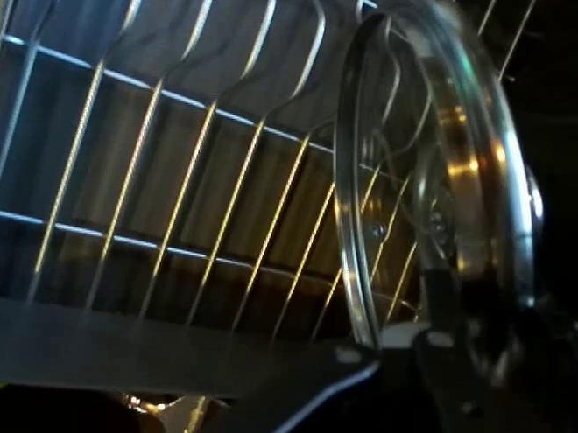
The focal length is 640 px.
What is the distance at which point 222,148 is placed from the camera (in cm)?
38.9

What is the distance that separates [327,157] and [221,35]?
10.0cm

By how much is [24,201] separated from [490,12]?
12.16 inches

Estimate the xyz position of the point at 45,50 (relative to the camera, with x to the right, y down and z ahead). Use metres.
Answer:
(-0.117, -0.081, 0.333)

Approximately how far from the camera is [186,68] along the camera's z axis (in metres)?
0.371

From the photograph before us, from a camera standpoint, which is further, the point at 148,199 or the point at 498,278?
the point at 148,199

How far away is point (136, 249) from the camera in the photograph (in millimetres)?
387

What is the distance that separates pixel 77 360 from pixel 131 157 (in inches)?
4.73

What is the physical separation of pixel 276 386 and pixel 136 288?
29.6 cm

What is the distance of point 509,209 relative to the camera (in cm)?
15.6

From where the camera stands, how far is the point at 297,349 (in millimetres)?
430

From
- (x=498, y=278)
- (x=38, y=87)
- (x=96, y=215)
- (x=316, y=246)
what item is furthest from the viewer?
(x=316, y=246)

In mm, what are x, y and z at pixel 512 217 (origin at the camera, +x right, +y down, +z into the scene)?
(56, 0, 155)

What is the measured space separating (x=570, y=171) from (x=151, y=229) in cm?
23.9

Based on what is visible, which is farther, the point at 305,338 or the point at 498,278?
the point at 305,338

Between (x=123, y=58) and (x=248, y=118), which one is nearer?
(x=123, y=58)

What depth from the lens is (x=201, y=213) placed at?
0.397 meters

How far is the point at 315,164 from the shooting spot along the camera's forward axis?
1.370ft

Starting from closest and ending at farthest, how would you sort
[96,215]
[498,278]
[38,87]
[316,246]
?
1. [498,278]
2. [38,87]
3. [96,215]
4. [316,246]

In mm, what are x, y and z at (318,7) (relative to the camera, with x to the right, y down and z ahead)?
(18, -119, 373)

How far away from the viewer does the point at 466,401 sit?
0.097 metres

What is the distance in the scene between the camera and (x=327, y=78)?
397 mm

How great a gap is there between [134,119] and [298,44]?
104 millimetres
